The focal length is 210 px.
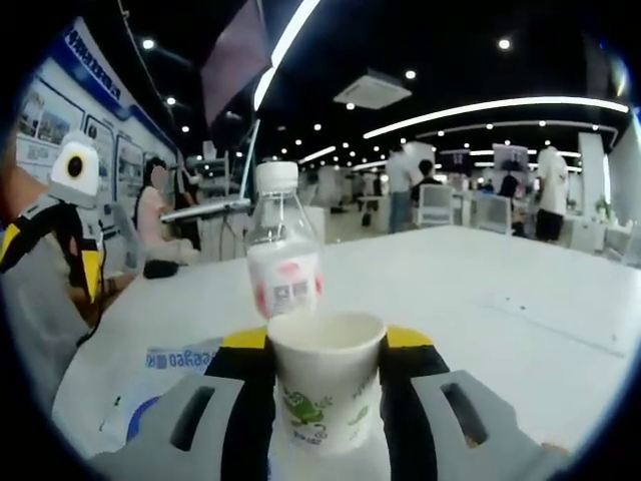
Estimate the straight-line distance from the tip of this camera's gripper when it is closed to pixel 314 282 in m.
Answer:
0.040

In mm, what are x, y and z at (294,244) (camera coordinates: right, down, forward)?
(-21, 5, 145)

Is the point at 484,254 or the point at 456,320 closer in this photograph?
the point at 456,320

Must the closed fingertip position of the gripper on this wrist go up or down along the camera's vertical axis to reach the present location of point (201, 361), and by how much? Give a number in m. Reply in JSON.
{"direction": "down", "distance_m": 0.058}

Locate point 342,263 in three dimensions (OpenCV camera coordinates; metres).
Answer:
(0.038, 0.059, 0.466)

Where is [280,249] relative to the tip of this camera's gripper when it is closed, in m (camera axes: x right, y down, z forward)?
(-0.041, -0.047, 0.015)

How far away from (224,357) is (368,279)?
0.324 m

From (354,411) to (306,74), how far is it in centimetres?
352.2

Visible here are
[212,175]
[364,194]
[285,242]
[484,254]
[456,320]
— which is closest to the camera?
[285,242]

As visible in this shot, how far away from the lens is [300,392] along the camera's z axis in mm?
75

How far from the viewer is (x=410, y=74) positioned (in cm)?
227.2

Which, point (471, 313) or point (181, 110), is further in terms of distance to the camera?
point (181, 110)

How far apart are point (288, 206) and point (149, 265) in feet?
1.541

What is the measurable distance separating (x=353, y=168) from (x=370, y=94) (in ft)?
7.530

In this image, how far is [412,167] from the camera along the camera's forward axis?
3017 mm

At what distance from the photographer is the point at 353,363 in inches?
2.95

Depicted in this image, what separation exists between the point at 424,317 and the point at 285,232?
204 mm

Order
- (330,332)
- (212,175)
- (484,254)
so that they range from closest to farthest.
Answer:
(330,332)
(484,254)
(212,175)

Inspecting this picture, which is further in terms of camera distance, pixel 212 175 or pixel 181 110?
pixel 212 175

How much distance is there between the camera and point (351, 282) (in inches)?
14.25

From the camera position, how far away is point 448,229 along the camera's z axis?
0.777 meters

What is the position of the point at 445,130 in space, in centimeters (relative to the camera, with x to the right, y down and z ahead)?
(297.2, -261.1, 418.1)

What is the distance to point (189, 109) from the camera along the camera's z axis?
9.011ft

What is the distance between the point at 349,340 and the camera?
8.7 centimetres

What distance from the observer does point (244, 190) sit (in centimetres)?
56.2

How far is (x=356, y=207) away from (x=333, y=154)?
143.0 centimetres

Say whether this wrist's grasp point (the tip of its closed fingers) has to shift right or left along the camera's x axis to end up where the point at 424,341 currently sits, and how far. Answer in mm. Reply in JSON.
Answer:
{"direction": "right", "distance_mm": 35}
